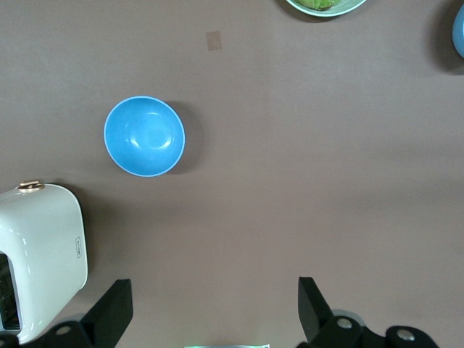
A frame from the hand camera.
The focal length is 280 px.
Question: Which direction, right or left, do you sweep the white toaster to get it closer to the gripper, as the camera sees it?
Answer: right

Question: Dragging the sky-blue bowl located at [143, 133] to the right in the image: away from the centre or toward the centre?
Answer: toward the centre

